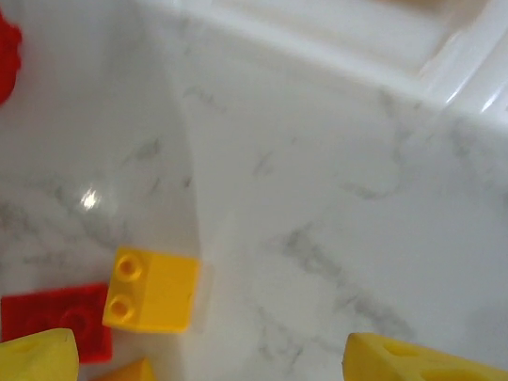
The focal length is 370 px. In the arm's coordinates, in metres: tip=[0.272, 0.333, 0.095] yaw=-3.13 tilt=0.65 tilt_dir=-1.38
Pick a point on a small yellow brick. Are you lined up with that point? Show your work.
Small yellow brick: pixel (150, 290)
Where the gripper would land if lowered straight down: (234, 322)
Offset right in the image ≈ -0.032 m
Offset up in the image ≈ 0.014 m
Image right, in the arm's axes = (cos(yaw), sin(yaw)) = (cos(-3.13), sin(-3.13)) = (-1.000, -0.012)
Image up, in the arm's axes = (-sin(yaw), cos(yaw)) = (0.012, -1.000)
Move = offset right × image right + offset up × image up = -0.032 × (-1.000, -0.012) + 0.014 × (0.012, -1.000) = (0.032, -0.014) m
Target = tip + move = (0.272, 0.333) + (0.032, -0.014) = (0.304, 0.319) m
Distance to move = √(0.032² + (-0.014)²) = 0.035 m
Lined up (within 0.02 m)? 0.035 ≥ 0.02, so no
